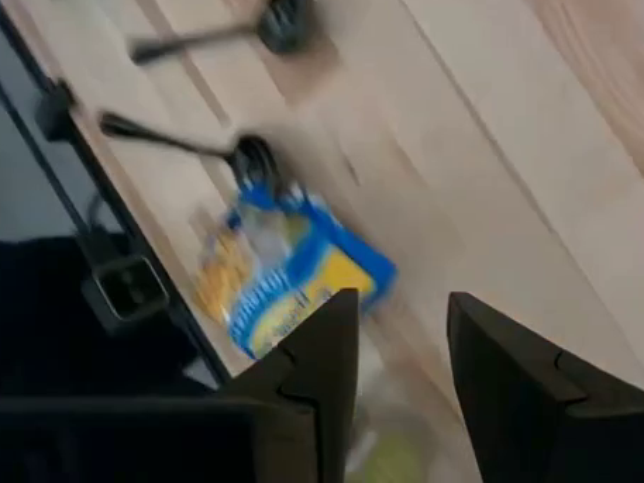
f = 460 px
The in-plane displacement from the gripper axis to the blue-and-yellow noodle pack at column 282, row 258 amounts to 5.4 cm to the left and 4.6 cm down.
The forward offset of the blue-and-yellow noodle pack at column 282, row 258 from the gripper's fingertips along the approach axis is 13.3 cm.
